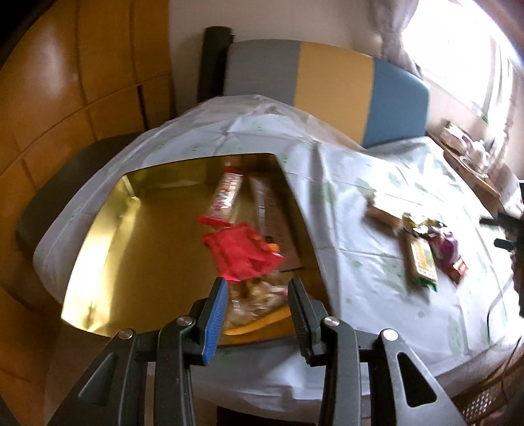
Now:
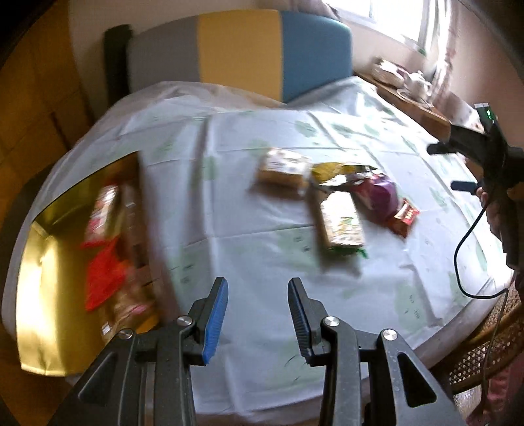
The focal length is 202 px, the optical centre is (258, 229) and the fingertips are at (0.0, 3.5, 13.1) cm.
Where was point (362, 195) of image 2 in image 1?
[435, 245]
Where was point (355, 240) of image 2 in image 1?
[432, 276]
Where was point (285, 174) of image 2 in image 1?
[388, 214]
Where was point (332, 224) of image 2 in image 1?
[419, 260]
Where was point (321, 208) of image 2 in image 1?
[411, 247]
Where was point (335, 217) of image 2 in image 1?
[420, 256]
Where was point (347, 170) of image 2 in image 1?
[430, 222]
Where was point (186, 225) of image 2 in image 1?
[312, 232]
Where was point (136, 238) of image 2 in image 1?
[268, 230]
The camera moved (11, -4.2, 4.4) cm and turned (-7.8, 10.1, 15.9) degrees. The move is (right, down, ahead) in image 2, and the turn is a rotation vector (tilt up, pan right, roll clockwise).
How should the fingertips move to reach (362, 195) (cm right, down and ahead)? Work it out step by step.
Match in image 1: (435, 245)
Lens distortion: too large to triangulate
Depth by eye ≈ 26.1 cm
Right of the camera ≈ 15.0 cm
Down from the camera ≈ -4.8 cm
From the fingertips = (right, down, depth) − fingertips = (15.0, -4.8, 26.1) − (0.0, 3.5, 13.1) = (15.0, -8.3, 13.0) cm
Would closing now pinch that exact spot? no
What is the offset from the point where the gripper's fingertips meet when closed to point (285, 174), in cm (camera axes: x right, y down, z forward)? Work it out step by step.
Match in image 1: (388, 214)
Lens distortion: too large to triangulate
Depth by eye ≈ 26.2 cm
Right of the camera ≈ 3.6 cm
Down from the camera ≈ -7.3 cm
From the fingertips = (right, down, depth) − fingertips = (3.6, -7.3, 26.2) − (0.0, 3.5, 13.1) = (3.6, -10.8, 13.1) cm
Would closing now pinch that exact spot? no
